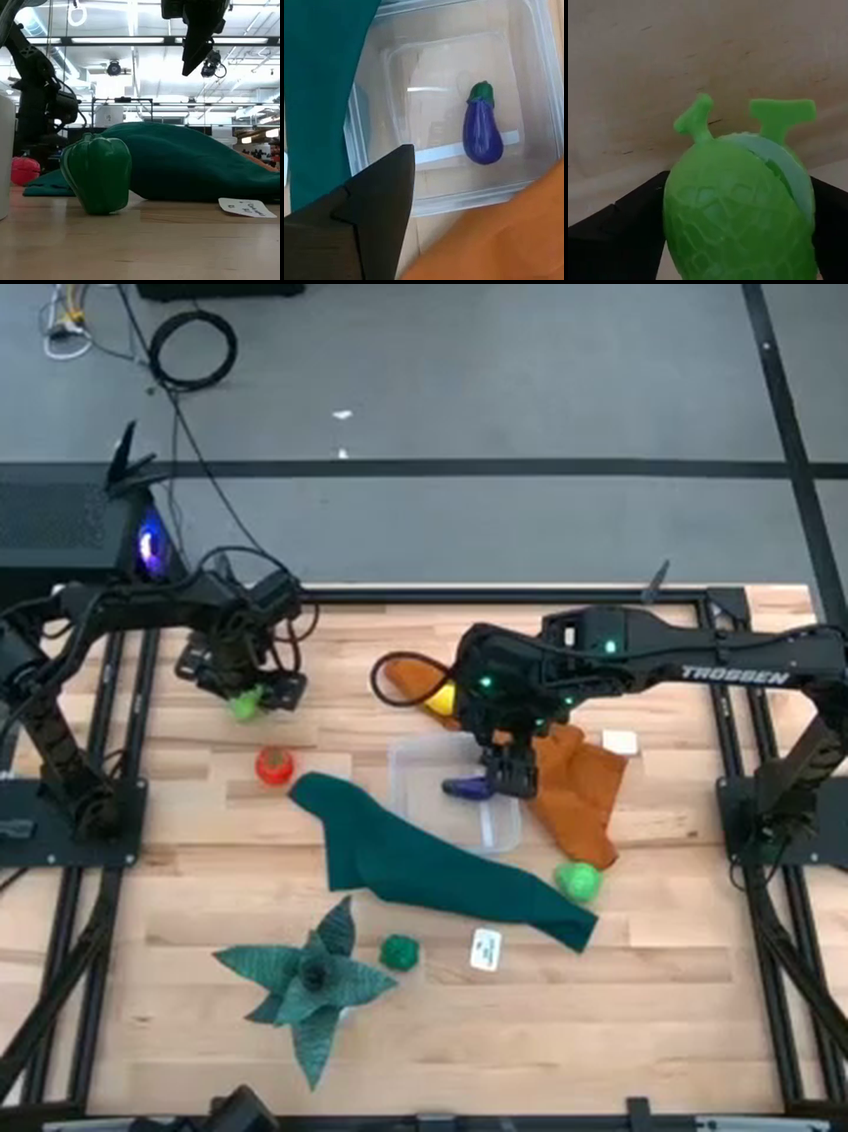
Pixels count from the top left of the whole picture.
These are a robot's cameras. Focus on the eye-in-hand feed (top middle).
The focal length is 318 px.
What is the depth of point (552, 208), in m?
0.24
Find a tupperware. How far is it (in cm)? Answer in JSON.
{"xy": [548, 94], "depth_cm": 25.2}
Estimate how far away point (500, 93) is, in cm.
31.0
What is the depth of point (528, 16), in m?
0.26
